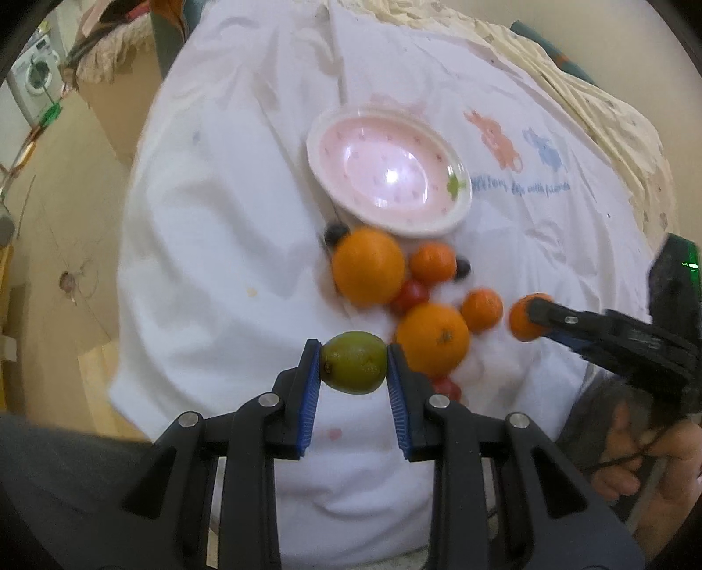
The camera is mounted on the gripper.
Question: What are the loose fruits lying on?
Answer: A white printed cloth

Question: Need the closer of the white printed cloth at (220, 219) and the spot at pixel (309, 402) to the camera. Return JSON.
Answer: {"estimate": "spot at pixel (309, 402)"}

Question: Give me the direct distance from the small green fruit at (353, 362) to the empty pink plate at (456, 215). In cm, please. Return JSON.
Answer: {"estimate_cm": 22.7}

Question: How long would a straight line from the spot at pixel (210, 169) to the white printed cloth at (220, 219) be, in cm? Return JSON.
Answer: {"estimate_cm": 5.4}

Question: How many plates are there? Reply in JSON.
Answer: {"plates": 1}

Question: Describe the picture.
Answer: A black gripper holds a green fruit above a white cloth with a pink plate and a group of orange, red and dark fruits, while a second gripper at the right holds a small orange fruit.

